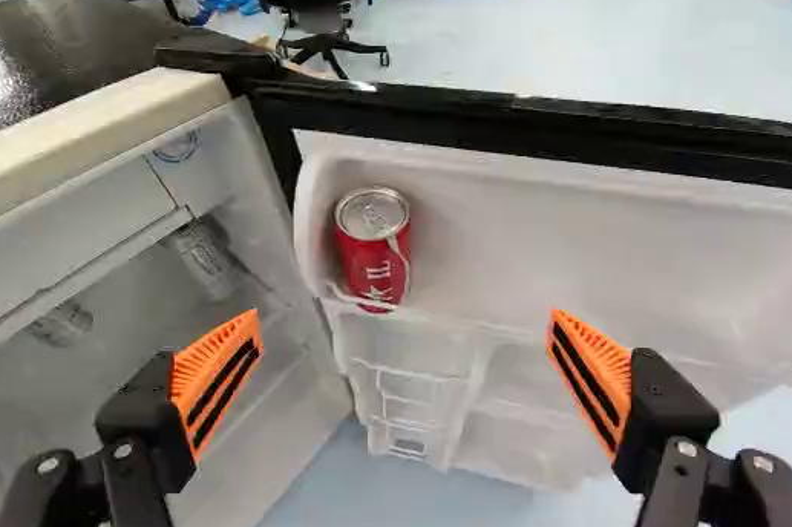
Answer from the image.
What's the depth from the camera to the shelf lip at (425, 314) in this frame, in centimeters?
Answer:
31.0 cm
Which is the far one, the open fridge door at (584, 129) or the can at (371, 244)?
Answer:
the can
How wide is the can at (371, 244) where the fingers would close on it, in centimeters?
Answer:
5.4 cm
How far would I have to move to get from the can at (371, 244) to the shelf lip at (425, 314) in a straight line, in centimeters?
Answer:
9.3 cm
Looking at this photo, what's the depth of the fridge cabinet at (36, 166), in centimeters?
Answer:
19.9 cm
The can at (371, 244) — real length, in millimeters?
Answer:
101 mm
